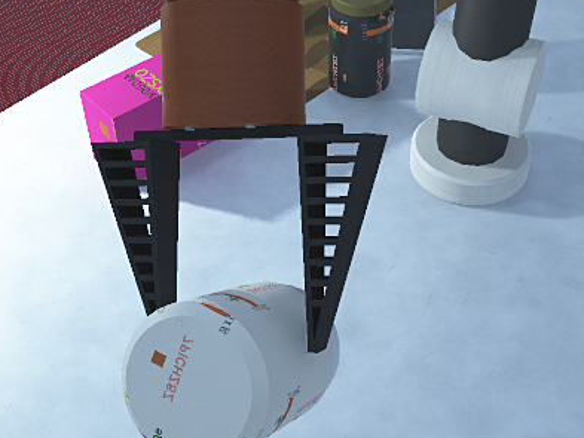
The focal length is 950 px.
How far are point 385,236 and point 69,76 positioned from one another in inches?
18.45

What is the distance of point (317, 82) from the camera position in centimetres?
115.9

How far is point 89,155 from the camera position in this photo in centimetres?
107.1

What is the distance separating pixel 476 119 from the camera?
939 millimetres

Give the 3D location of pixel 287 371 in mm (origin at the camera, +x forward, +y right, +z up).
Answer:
(458, -2, -74)

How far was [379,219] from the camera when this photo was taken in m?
0.989

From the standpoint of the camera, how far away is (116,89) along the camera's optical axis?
0.999 metres

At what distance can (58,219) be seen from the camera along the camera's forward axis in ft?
3.276

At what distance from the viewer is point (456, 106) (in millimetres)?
935

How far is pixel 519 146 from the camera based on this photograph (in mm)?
1014

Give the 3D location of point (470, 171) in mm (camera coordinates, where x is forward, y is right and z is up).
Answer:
(986, 184, 49)

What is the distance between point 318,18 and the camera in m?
1.260

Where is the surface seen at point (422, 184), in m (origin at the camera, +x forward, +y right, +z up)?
(1.014, 0.139, 0.036)
